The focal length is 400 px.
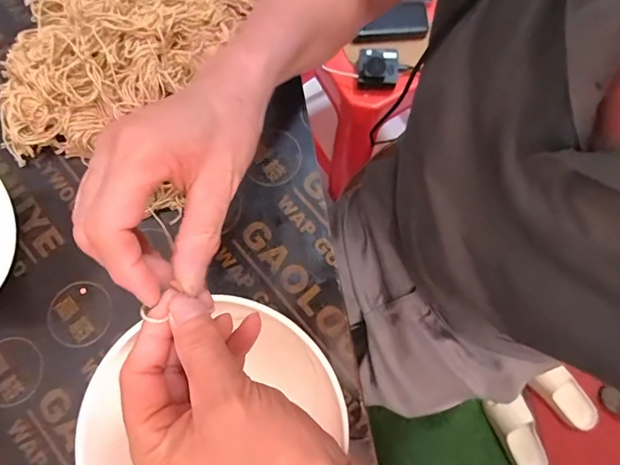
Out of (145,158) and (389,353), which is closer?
(145,158)

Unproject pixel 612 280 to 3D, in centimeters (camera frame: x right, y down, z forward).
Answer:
(20.6, 3.3, 27.1)

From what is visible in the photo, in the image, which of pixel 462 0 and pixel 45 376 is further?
pixel 45 376

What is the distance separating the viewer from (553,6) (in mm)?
232

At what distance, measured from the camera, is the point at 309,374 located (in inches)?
14.77

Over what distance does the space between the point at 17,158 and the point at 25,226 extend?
7.6 cm

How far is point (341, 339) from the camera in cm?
38.6

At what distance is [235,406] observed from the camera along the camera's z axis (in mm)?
191

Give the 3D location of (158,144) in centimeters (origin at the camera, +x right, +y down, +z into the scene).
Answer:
(-8.0, -4.7, 21.0)

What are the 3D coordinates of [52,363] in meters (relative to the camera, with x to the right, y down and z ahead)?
(-0.249, 0.127, 0.384)

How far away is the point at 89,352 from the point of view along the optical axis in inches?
15.12

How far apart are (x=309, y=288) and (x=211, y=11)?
289 millimetres

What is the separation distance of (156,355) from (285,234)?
20.5cm

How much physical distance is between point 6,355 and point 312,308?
11.81 inches

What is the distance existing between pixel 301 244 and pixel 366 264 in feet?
0.77

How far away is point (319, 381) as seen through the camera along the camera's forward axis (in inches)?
14.69

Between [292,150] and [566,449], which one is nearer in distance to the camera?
[292,150]

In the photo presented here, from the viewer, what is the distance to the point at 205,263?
0.24 m

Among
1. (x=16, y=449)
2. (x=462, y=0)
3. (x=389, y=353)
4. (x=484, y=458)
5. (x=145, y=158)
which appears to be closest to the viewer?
(x=145, y=158)

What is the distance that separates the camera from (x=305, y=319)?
388mm

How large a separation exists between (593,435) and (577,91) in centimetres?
130.1

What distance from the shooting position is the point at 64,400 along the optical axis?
1.231 feet

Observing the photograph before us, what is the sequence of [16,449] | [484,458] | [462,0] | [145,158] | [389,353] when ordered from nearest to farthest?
[145,158], [462,0], [16,449], [389,353], [484,458]
